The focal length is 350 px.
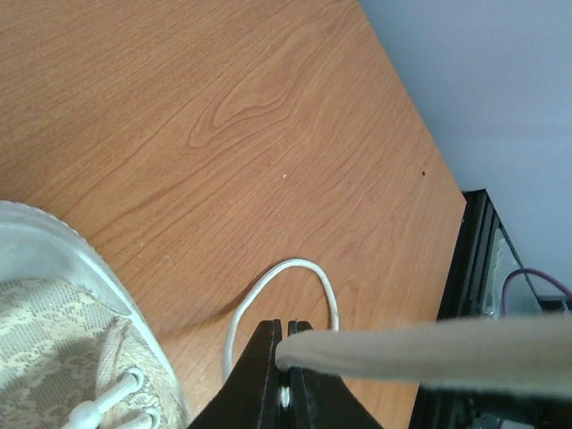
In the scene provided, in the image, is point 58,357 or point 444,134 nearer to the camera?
point 58,357

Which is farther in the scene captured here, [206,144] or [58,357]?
[206,144]

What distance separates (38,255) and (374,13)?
1.682 feet

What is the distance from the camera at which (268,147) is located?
10.71 inches

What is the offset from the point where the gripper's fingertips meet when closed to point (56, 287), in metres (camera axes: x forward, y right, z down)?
(0.027, -0.081, -0.009)

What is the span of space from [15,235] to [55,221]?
18mm

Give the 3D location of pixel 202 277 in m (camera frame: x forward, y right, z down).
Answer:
(0.215, -0.049, 0.038)

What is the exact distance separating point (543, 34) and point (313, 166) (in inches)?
13.99

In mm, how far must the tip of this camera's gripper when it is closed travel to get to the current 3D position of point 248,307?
141

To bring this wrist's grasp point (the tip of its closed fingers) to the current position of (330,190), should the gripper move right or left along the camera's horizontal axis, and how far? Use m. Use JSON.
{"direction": "right", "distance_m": 0.042}

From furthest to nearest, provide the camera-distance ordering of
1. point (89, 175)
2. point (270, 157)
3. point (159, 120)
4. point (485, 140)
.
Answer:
point (485, 140)
point (270, 157)
point (159, 120)
point (89, 175)

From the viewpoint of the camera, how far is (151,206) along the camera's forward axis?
0.201 meters

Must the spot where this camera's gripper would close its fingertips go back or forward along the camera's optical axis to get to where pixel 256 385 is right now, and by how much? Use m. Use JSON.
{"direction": "back", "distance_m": 0.033}

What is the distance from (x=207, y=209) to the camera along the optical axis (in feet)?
0.741

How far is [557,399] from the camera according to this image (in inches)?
12.22

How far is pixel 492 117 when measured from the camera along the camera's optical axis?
500 millimetres

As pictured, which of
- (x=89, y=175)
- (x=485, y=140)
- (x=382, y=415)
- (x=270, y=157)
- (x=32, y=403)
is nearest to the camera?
(x=32, y=403)

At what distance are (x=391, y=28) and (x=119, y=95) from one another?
1.391 ft

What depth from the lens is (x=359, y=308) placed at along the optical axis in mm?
309

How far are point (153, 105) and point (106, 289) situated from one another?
124 millimetres

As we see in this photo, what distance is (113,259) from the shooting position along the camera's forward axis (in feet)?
0.597

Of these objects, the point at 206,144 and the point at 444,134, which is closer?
the point at 206,144

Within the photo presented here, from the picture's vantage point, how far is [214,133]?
0.241m

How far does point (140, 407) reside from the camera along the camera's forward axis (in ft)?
0.426

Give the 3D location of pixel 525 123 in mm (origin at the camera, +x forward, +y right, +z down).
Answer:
(487, 341, -130)

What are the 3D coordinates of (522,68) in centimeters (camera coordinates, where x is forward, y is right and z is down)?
(44.6, 31.0, -19.1)
